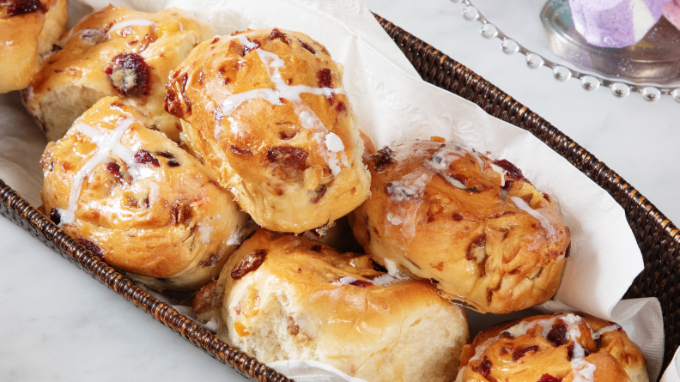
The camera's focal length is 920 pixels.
Query: Is the glazed bun top at (327, 294) less than 0.8 m away from where the picture was taken? (Y/N)
Result: Y
Query: Find which of the spot at pixel (267, 39) and the spot at pixel (179, 32) lies farther from the camera. Answer in a sentence.
Result: I think the spot at pixel (179, 32).
Query: between the spot at pixel (412, 122) and the bun with white icing cross at (463, 225) which is further from camera
Answer in a sentence.
Result: My answer is the spot at pixel (412, 122).
Query: Distance of the spot at pixel (92, 139) from the lens? Round it. Answer in a sentence.
Result: I'd say 0.36 m.
Query: Please compute the straight-line distance between the bun with white icing cross at (463, 225) and the glazed bun top at (327, 294). Round it. Tell me briefly.
Result: Just about 0.06 m.
Query: What's the straight distance from the spot at pixel (412, 122) over to the spot at pixel (179, 32)? Round it. Tell me briefly.
Result: Just about 0.11 m.
